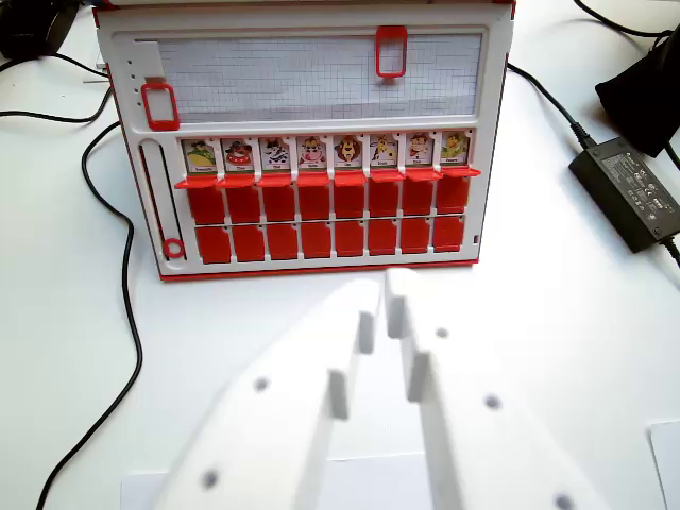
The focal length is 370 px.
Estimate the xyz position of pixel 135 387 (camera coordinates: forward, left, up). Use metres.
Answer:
(0.312, 0.173, -0.123)

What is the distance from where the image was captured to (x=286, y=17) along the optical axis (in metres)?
0.267

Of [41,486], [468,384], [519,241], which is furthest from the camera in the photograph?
[519,241]

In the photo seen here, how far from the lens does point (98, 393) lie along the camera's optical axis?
12.12 inches

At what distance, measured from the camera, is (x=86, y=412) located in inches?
11.85

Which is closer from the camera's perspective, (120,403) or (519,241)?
(120,403)

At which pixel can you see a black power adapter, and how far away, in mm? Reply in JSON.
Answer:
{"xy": [629, 191], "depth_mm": 370}

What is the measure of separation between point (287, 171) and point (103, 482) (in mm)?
283

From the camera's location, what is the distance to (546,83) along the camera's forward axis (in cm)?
46.9

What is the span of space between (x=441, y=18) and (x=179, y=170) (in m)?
0.237

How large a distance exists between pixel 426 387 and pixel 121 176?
425 mm

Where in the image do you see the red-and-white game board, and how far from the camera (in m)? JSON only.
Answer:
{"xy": [468, 130], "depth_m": 0.311}

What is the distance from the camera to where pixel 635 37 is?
512 millimetres

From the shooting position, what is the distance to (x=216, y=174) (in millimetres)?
314

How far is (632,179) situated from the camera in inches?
14.78

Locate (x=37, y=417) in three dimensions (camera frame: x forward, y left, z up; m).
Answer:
(0.298, 0.248, -0.144)

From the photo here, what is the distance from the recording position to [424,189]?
32.5cm

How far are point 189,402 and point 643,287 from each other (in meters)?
0.431
